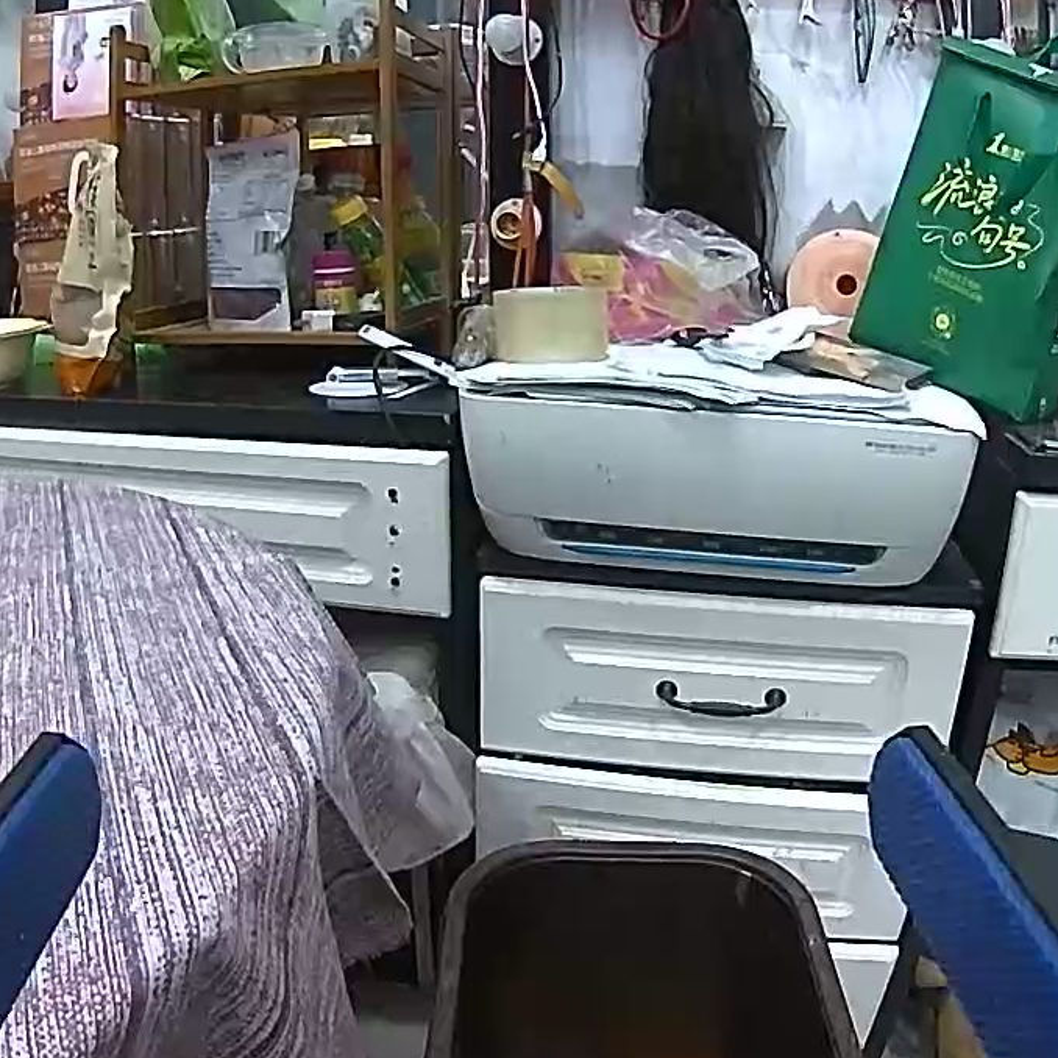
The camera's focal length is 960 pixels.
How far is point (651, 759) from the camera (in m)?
0.830
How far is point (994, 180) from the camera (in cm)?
72.5
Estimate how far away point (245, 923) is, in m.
0.281
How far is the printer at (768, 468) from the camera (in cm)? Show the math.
Physical span ≈ 40.1 cm
Edges: (463, 438), (966, 488)
Span in the image = sqrt((966 - 463)^2 + (488 - 438)^2) = 505 px
Depth = focal length * physical span / span in the image = 960 * 40.1 / 505 = 76.2 cm
